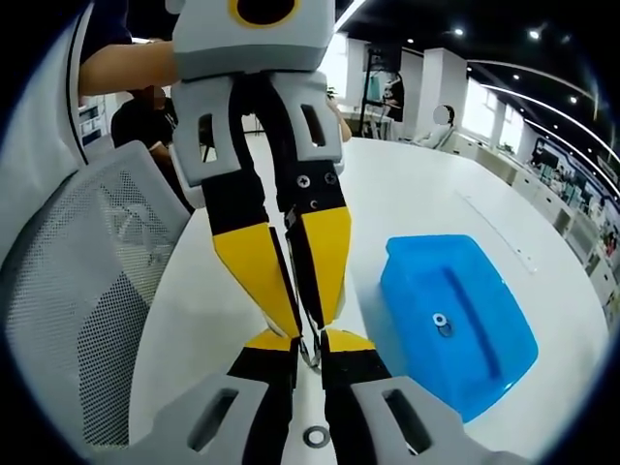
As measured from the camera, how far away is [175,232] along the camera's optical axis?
0.879ft

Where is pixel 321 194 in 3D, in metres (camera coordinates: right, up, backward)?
(0.004, 0.017, -0.080)

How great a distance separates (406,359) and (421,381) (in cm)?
2.8

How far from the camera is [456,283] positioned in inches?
7.76

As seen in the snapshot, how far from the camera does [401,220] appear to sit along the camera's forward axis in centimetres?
30.0

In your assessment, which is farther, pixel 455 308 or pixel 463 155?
pixel 463 155

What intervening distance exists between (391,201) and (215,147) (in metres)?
0.333

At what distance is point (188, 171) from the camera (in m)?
0.066

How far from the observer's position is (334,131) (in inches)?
3.45

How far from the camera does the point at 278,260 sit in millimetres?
73

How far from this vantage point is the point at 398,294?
0.163 meters

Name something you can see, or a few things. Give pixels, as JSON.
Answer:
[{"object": "thin metal tweezers", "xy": [314, 362]}]

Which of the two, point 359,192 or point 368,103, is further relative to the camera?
point 368,103

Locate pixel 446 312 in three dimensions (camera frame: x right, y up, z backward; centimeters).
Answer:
(14.1, -7.9, -17.1)

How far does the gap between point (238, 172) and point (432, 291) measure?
8.62 inches

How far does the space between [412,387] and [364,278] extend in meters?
0.163

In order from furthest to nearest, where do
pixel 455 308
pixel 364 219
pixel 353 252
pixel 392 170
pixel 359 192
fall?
1. pixel 392 170
2. pixel 359 192
3. pixel 364 219
4. pixel 353 252
5. pixel 455 308

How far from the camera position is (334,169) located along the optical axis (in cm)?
8.4
